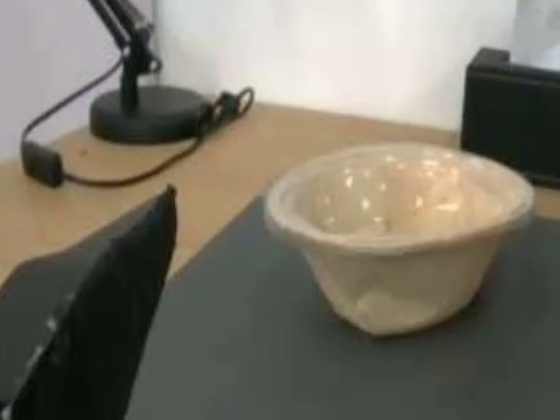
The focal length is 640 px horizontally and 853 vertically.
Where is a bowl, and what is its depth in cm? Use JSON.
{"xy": [426, 259], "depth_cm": 39.9}
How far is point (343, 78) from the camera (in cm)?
91.1
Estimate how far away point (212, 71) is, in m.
0.965
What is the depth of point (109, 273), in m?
0.098
